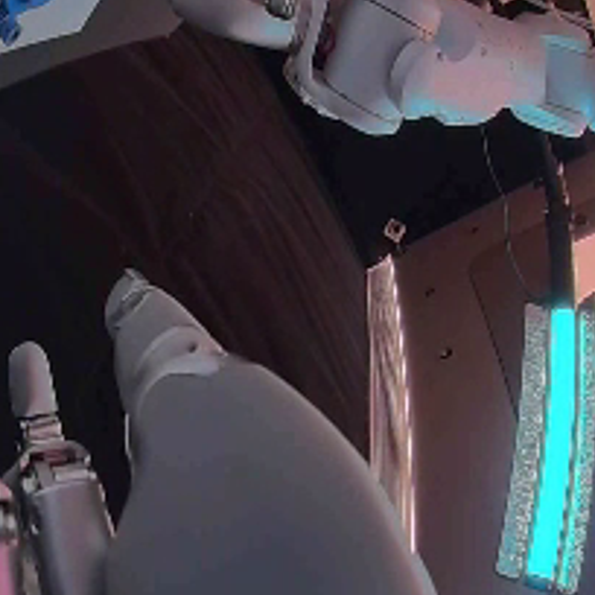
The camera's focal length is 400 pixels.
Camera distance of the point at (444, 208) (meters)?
3.25
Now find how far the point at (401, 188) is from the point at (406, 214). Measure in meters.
0.18
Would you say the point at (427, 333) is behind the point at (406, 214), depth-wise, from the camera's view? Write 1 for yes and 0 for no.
0
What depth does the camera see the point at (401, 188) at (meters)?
3.24
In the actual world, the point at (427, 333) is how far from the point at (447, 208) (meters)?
1.06
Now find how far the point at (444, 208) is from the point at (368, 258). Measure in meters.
0.72
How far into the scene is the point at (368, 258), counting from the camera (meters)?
3.55
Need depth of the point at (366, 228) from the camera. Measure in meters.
3.44
